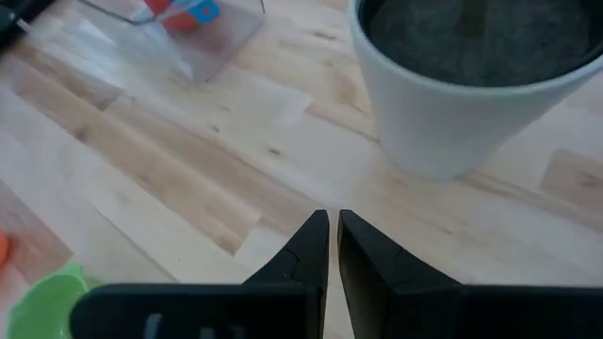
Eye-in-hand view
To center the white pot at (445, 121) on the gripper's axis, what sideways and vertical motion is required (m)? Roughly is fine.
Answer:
Right: 0.06 m, up: 0.02 m.
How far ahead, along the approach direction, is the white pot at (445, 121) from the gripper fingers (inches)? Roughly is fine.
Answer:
3 in.
